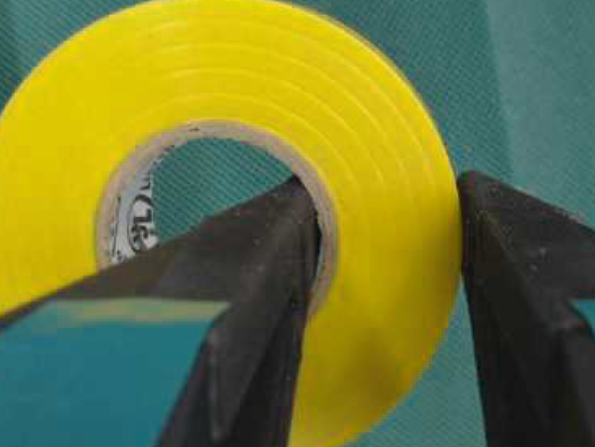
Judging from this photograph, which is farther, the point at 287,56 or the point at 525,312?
the point at 287,56

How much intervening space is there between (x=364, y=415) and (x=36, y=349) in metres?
0.069

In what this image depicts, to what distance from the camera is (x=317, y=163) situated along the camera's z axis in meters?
0.147

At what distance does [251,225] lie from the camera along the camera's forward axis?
5.23 inches

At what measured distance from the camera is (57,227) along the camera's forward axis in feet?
0.490

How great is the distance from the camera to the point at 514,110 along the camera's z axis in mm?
230

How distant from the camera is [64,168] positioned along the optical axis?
0.486 ft

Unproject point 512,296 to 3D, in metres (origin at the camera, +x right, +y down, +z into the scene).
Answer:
(0.024, 0.008, 0.114)

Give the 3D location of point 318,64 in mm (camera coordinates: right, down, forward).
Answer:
(3, -22, 145)

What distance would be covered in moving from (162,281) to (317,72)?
0.151 feet

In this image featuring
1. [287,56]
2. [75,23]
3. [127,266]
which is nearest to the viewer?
[127,266]

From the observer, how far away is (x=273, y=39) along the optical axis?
0.144 m

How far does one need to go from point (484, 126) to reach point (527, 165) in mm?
13

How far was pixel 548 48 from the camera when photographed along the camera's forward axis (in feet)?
0.748

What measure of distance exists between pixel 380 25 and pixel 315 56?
3.50 inches

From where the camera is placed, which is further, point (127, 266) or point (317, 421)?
point (317, 421)

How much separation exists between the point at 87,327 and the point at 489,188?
2.81 inches

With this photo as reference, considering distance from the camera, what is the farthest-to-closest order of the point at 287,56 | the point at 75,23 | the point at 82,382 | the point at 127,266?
the point at 75,23, the point at 287,56, the point at 127,266, the point at 82,382

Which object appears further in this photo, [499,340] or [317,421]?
[317,421]

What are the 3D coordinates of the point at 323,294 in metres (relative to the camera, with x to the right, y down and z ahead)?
(0.004, 0.010, 0.150)

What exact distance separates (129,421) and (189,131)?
0.236 ft

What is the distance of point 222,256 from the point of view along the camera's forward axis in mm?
120

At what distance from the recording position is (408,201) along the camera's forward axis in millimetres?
148
